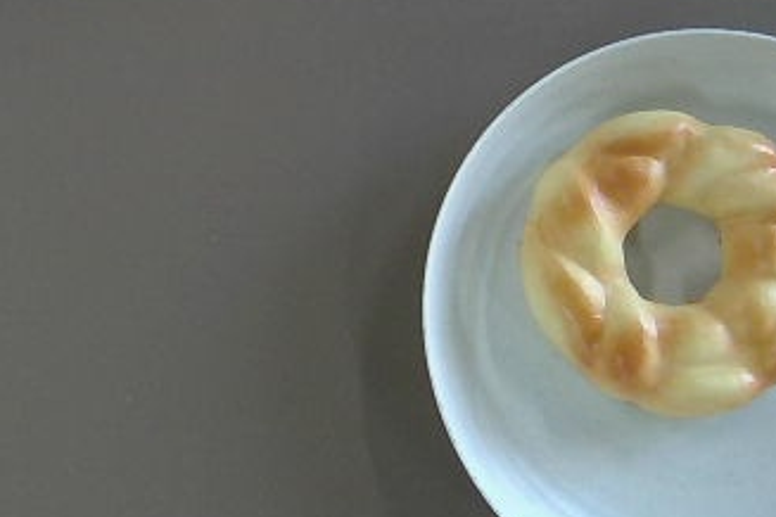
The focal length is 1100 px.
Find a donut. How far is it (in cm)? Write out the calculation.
Position in the image: (698, 356)
Edges: (588, 136), (766, 391)
Apparent size = sqrt((766 - 588)**2 + (391 - 136)**2) = 311 px
Actual size ~ 10.1 cm
Distance from the camera = focal length * actual size / apparent size = 1100 * 10.1 / 311 = 35.7 cm
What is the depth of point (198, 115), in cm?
40.7
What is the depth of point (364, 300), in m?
0.393
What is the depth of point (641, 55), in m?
0.387
